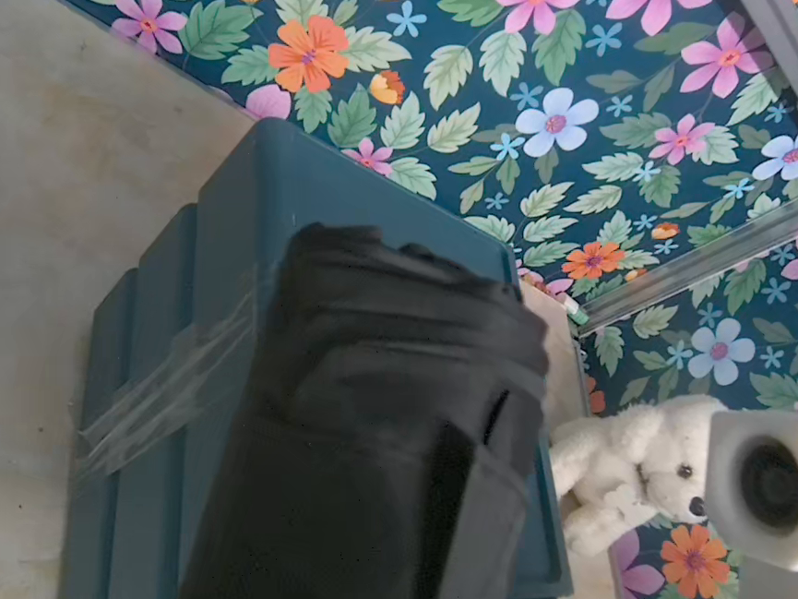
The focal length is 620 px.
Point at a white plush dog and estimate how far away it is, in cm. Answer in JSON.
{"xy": [627, 461], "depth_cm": 68.6}
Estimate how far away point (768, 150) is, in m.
0.747
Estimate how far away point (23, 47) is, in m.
0.459
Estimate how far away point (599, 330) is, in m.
0.987
